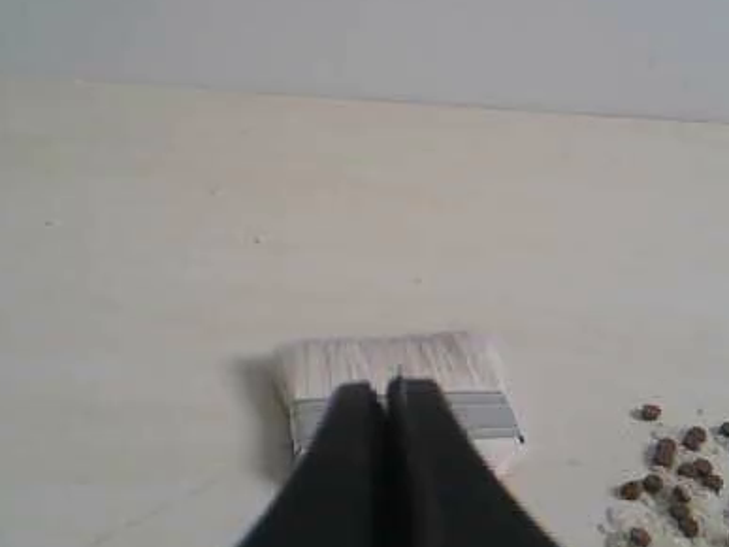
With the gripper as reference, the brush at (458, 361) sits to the right.
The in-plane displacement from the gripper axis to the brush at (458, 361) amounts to 3.8 cm right and 15.3 cm down.
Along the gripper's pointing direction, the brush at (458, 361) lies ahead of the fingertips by 28.3 cm.
